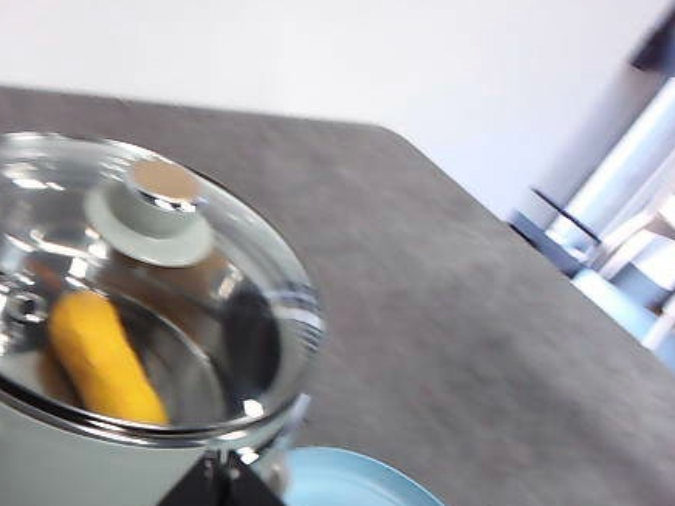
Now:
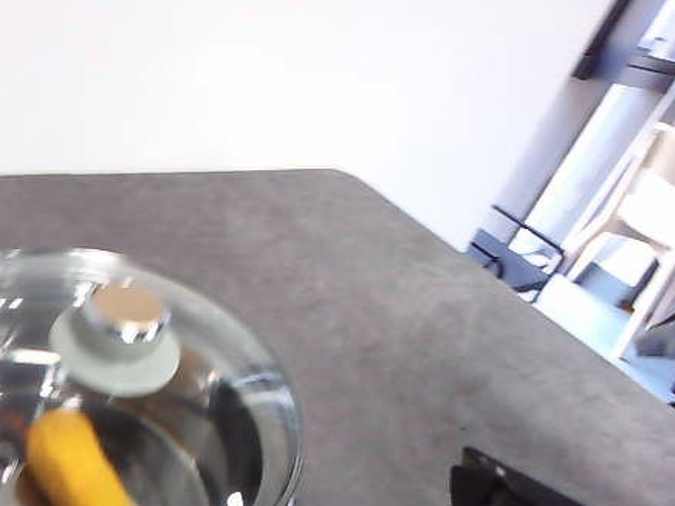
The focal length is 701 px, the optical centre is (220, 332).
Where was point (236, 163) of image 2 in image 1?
[279, 107]
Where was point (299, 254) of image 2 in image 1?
[334, 199]
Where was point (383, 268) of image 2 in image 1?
[417, 223]
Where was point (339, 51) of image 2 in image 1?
[396, 1]
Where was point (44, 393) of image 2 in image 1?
[69, 280]
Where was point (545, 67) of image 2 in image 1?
[605, 45]
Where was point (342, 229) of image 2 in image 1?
[380, 182]
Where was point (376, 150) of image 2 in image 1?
[423, 112]
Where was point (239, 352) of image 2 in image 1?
[267, 255]
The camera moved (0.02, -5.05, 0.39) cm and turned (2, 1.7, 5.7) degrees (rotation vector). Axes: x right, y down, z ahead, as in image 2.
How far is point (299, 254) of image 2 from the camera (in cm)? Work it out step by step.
Same point in image 1: (334, 199)
Lens distortion: small
With the camera's turn undone = (334, 199) rotated by (-2, -1.7, -5.7) degrees = (300, 215)
Parallax in y = 215 - 254 = -39 px
Pixels from centre = 215 - 332 = -117 px
Depth = (focal length * move down - pixels from centre * move ahead) / parallax = (701 * (-5.05) - (-117) * 0.39) / (-39) = (-3540.05 - (-45.63)) / (-39) = -3494.42 / (-39) = 89.6 cm
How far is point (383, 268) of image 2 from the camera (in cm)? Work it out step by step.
Same point in image 1: (417, 223)
Lens distortion: small
With the camera's turn undone = (417, 223) rotated by (-2, -1.7, -5.7) degrees = (383, 231)
Parallax in y = 231 - 268 = -37 px
Pixels from centre = 231 - 332 = -101 px
Depth = (focal length * move down - pixels from centre * move ahead) / parallax = (701 * (-5.05) - (-101) * 0.39) / (-37) = (-3540.05 - (-39.39)) / (-37) = -3500.66 / (-37) = 94.6 cm
